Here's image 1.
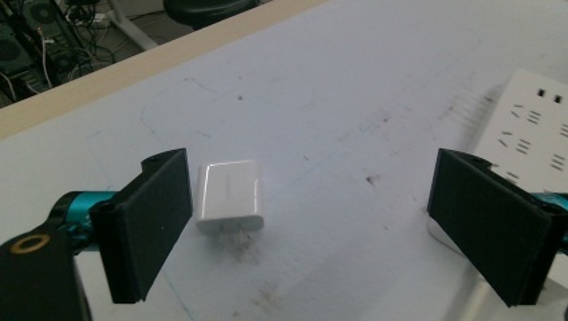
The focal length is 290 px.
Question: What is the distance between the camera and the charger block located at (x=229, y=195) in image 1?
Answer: approximately 20.7 centimetres

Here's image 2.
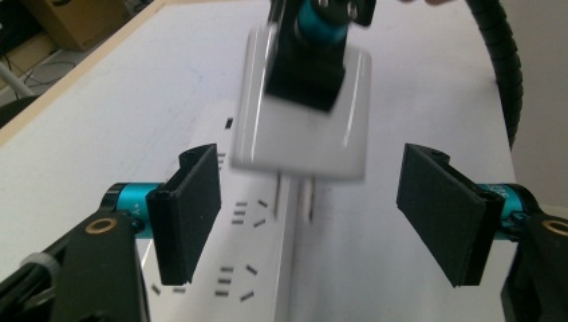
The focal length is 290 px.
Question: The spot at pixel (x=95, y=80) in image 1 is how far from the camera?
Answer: approximately 33.8 centimetres

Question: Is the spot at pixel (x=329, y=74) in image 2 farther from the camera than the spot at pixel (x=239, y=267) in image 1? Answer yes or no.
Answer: no

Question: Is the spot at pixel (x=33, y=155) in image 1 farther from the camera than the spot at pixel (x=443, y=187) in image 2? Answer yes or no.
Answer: yes

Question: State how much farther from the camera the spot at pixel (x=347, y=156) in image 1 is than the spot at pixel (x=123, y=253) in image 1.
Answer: approximately 19.8 centimetres

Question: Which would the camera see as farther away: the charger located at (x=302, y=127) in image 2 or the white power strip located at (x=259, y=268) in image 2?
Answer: the white power strip

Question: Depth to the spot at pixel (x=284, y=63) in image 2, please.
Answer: approximately 11.9 centimetres

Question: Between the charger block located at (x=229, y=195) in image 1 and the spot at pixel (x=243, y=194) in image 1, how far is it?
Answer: approximately 0.9 centimetres

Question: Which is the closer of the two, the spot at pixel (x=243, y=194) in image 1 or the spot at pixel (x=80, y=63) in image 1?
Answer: the spot at pixel (x=243, y=194) in image 1

